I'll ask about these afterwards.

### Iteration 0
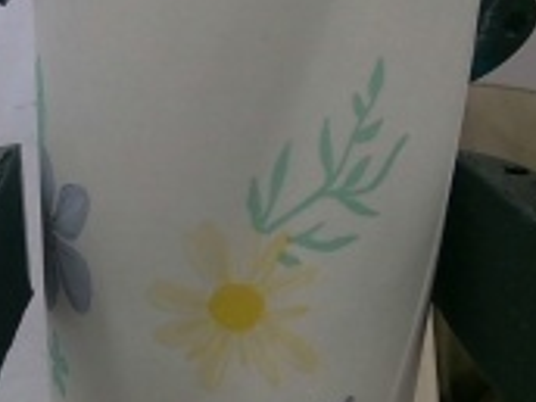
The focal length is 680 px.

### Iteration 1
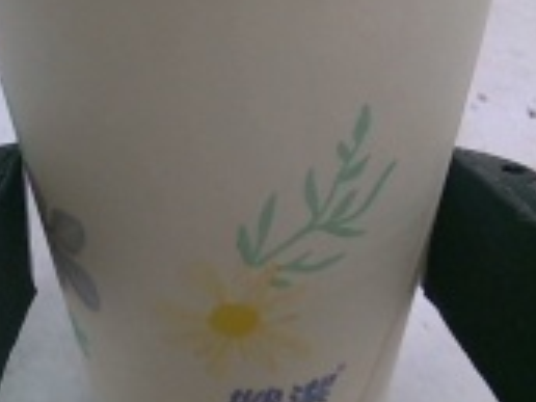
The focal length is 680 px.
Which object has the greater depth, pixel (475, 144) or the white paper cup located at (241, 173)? Pixel (475, 144) is deeper.
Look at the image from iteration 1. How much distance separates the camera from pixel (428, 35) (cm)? Looks like 6.6 centimetres.
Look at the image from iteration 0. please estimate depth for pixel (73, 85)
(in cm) Looks like 6.8 centimetres.
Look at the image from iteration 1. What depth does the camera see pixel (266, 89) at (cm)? I'd say 6.2 centimetres.
